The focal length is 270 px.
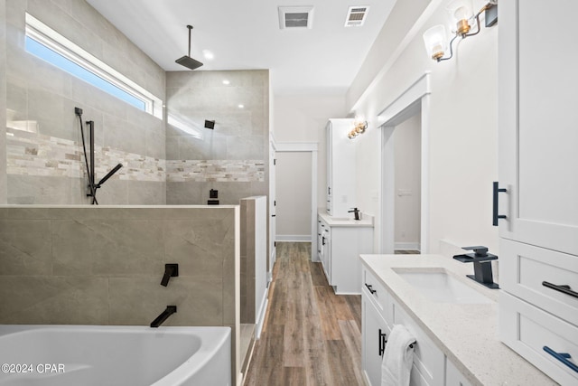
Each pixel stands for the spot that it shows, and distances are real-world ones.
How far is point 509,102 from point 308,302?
281 centimetres

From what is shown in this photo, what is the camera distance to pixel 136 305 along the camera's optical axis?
1.40 m

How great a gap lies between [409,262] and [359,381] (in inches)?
35.7

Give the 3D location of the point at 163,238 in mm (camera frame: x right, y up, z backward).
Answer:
(-652, -235, -1382)

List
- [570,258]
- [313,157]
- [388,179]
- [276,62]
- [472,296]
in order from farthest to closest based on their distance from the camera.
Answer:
[313,157] → [276,62] → [388,179] → [472,296] → [570,258]

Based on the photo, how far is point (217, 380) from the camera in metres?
1.22

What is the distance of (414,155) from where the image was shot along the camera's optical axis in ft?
16.1

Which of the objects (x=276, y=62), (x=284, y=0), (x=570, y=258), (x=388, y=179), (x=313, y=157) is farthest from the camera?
(x=313, y=157)

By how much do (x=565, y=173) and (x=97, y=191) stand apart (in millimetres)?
3164

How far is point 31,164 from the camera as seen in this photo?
6.29 feet

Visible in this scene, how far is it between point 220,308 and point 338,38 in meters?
2.98

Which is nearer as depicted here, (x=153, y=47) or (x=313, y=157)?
(x=153, y=47)

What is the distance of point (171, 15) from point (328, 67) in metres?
2.05

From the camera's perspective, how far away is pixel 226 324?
1398 millimetres

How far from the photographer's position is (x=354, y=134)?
12.7ft

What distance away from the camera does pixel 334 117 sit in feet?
16.2

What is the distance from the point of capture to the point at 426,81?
1.90m

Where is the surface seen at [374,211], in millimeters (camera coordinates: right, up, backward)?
(1057, -224, -3283)

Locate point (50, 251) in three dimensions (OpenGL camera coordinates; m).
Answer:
(-1.26, -0.31, -1.40)

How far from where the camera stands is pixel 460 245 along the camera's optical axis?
159cm

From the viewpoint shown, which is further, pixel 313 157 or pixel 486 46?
pixel 313 157

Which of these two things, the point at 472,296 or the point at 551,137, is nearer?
the point at 551,137

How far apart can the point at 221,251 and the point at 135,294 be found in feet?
1.69
